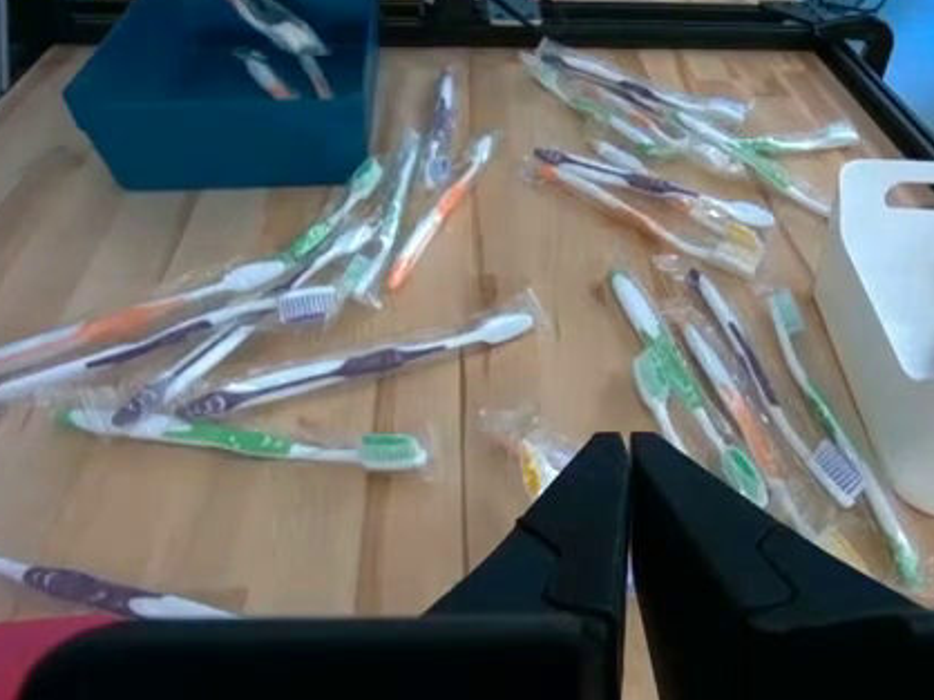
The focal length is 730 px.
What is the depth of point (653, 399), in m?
0.373
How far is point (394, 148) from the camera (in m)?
0.542
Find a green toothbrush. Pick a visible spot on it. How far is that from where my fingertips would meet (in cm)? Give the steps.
Where the fingertips would meet: at (640, 471), depth ≈ 10.9 cm
Green toothbrush: at (385, 452), depth ≈ 33.7 cm
Forward = object depth − fingertip depth = 33.7 − 10.9 = 22.8 cm
Right of the fingertips ≈ -9.6 cm
Down from the fingertips ≈ 3.0 cm
Straight-line distance = √(forward² + right² + down²) = √(22.8² + (-9.6)² + 3.0²) = 24.9 cm
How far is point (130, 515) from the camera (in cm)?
31.4
